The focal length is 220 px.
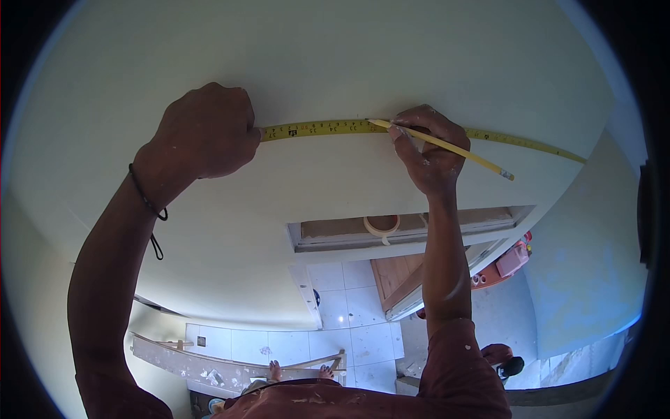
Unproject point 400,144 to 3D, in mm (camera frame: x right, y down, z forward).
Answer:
(79, -77, 214)

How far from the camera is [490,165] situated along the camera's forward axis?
170 mm

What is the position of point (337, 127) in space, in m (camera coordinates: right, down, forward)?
(0.012, -0.109, 0.252)

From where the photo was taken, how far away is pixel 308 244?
1.765 feet

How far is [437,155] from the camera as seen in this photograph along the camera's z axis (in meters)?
0.213

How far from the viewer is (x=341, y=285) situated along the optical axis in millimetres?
2724

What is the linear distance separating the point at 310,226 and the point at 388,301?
7.166 ft

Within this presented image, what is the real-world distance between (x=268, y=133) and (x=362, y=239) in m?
0.379

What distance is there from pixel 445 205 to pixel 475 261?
2.888ft

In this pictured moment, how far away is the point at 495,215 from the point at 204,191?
34.52 inches

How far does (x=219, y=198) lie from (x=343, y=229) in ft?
1.035

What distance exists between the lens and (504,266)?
1.833 meters

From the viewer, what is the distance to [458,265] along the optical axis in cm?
28.4

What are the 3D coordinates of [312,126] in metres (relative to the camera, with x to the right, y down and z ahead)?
(-0.020, -0.110, 0.249)

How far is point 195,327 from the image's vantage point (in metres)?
2.427

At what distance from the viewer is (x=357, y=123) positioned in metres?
0.252

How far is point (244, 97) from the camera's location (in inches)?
6.54
